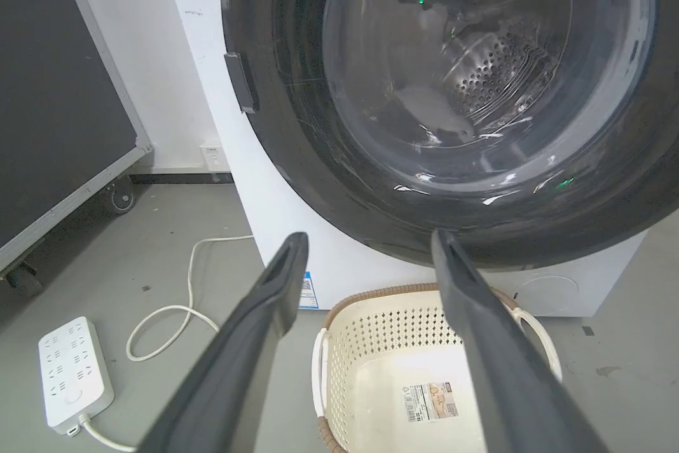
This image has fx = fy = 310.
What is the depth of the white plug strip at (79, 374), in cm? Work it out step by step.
True size ≈ 11.5 cm
Edge pixels: (42, 386), (105, 367)
Apparent size = √((105 - 42)² + (386 - 367)²) = 66 px
Depth = focal length × true size / apparent size = 310 × 11.5 / 66 = 54.0 cm
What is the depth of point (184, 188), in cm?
112.6
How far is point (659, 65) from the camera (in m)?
0.279
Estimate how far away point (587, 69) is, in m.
0.335
